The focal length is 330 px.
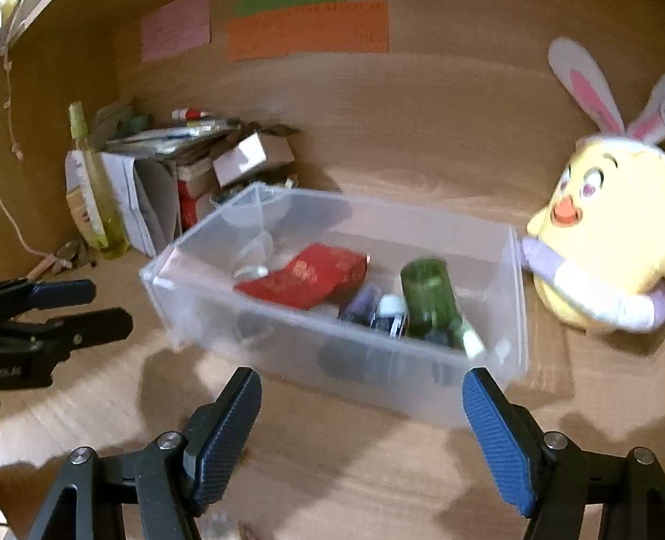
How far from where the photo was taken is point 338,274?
10.81 inches

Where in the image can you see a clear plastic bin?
[343,357]

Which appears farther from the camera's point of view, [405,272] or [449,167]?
[449,167]

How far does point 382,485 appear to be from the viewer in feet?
0.54

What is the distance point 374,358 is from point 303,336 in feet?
0.14

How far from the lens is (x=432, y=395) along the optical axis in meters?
0.18

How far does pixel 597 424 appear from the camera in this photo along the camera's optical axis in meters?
0.17

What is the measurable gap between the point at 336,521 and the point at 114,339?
16.3 cm

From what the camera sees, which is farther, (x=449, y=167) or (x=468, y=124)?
(x=449, y=167)

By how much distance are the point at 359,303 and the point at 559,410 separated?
179 millimetres

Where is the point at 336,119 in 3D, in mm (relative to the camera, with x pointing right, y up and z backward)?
(2, 179, -366)

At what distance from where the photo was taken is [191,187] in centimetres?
36.8

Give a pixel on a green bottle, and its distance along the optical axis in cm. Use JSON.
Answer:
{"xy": [428, 292], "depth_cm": 23.5}

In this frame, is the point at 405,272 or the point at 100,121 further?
the point at 100,121

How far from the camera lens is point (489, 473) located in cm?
16.0

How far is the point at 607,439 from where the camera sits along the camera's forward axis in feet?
0.51

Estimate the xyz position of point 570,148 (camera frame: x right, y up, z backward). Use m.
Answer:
(0.250, 0.136, -0.273)

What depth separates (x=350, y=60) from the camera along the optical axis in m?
0.32

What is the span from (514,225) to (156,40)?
578mm

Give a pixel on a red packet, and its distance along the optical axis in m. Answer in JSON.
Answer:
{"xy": [311, 274], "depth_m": 0.276}
